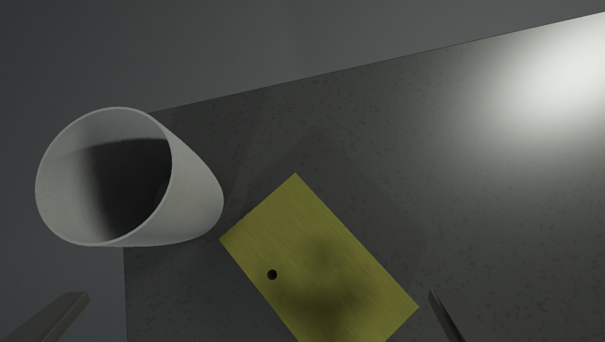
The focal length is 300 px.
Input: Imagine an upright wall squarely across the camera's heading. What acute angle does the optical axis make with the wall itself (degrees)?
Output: 16
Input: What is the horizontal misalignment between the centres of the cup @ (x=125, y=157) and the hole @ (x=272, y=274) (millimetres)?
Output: 119
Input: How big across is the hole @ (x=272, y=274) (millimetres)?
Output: 9
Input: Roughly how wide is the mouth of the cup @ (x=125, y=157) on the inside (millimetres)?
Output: 90
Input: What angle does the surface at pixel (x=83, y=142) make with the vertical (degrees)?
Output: 1
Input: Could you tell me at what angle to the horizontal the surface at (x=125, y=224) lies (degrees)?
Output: 85
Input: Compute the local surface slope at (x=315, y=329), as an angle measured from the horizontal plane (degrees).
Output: 0
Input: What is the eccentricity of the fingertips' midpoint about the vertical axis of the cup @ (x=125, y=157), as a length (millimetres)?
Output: 136
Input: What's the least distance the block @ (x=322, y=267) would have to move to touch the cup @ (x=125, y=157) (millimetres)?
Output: 19
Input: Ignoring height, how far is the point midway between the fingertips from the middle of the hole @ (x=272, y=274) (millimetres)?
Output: 24
